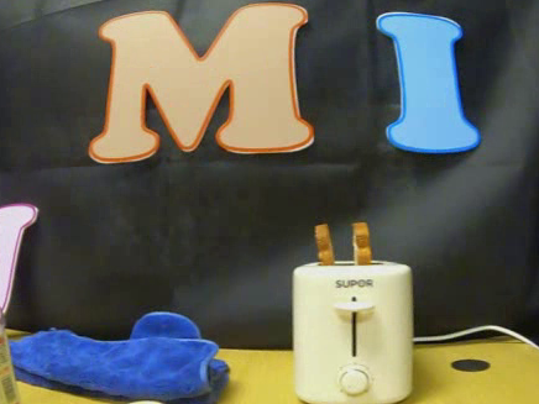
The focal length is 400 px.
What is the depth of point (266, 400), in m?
0.450
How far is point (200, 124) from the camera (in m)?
0.649
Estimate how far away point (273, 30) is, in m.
0.646
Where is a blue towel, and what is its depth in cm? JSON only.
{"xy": [162, 367], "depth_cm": 43.1}
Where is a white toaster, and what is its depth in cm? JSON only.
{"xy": [349, 295], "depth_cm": 40.9}
